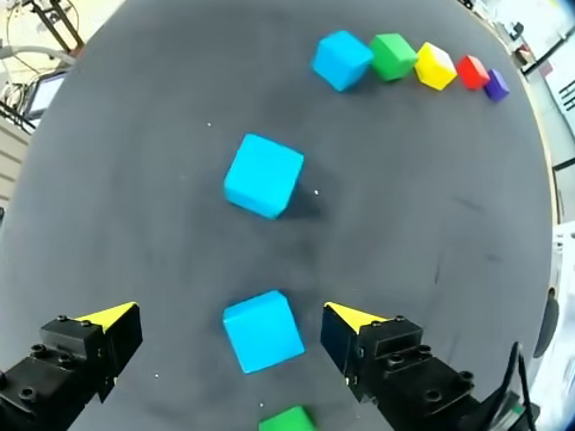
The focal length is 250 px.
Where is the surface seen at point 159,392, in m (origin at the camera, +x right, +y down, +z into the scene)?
(-0.072, 0.109, 0.111)

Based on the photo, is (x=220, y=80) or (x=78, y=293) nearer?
(x=78, y=293)

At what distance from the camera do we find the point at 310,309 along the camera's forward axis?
137 mm

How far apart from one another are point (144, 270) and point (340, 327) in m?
0.106

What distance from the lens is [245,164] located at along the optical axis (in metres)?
0.112

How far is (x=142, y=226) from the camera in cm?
12.6

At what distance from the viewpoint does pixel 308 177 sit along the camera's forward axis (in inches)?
5.86

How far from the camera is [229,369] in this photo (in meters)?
0.123

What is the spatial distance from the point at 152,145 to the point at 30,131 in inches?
32.02

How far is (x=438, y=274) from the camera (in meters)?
0.160

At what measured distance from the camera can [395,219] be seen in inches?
6.18

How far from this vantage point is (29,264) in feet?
0.335

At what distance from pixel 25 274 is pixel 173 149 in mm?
144

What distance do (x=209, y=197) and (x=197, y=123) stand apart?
1.91 inches

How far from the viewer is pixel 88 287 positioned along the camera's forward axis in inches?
4.42

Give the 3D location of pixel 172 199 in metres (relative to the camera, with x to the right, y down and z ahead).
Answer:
(-0.064, -0.009, 0.131)

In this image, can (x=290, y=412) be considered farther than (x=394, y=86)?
No

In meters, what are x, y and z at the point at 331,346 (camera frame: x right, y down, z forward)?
(0.021, 0.055, 0.097)

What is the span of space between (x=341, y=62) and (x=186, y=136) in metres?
0.112

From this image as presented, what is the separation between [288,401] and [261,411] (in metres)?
0.017
